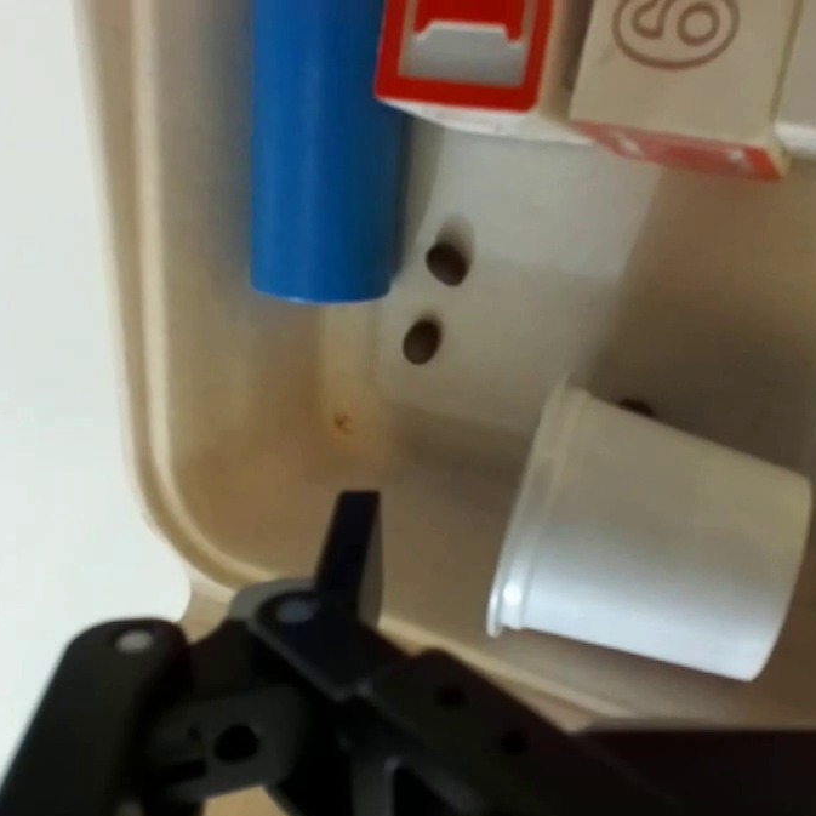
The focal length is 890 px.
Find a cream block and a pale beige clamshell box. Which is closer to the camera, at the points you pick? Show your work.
Cream block: pixel (685, 72), depth ≈ 12.7 cm
Pale beige clamshell box: pixel (144, 304), depth ≈ 18.4 cm
Compare the depths: 12.7 < 18.4
Closer to the camera: cream block
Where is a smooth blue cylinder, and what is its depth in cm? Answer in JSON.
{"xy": [327, 159], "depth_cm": 17.0}
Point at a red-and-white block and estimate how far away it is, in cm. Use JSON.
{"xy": [466, 62], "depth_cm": 14.2}
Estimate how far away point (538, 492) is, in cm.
13.9
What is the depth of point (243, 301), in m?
0.196
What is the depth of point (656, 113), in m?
0.129
